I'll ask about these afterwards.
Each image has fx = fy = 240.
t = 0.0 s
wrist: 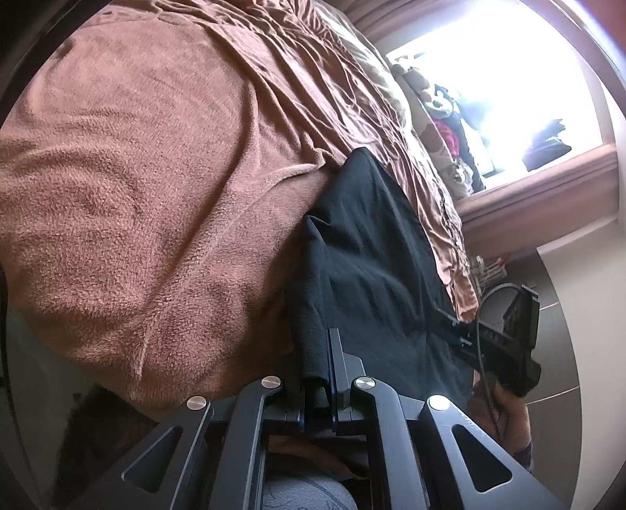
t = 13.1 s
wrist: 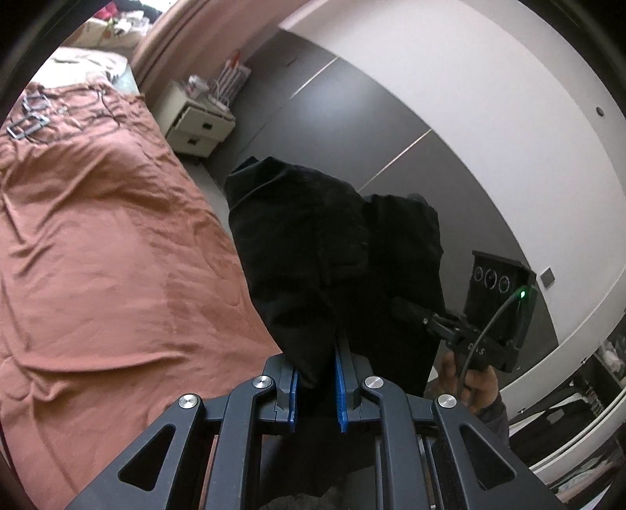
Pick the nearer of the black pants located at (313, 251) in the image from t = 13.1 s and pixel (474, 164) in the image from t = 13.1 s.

The black pants located at (313, 251) in the image from t = 13.1 s.

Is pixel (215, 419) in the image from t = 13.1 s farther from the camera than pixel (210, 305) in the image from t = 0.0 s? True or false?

False.

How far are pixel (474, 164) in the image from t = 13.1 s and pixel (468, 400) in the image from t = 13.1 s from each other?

Approx. 1.134 metres.

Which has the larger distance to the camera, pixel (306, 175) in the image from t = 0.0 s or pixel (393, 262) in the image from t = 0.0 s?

Pixel (393, 262) in the image from t = 0.0 s.

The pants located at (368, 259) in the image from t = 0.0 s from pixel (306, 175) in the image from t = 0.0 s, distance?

Approx. 0.090 metres.

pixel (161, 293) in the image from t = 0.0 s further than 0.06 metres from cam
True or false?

True.

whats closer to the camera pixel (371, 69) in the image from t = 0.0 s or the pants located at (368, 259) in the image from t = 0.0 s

The pants located at (368, 259) in the image from t = 0.0 s.

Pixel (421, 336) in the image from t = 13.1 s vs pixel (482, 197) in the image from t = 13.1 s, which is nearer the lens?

Pixel (421, 336) in the image from t = 13.1 s.

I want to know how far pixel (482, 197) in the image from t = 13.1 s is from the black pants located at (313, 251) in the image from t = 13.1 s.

Approx. 1.161 metres.

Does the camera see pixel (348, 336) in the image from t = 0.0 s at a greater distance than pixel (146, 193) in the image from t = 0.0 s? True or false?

True.

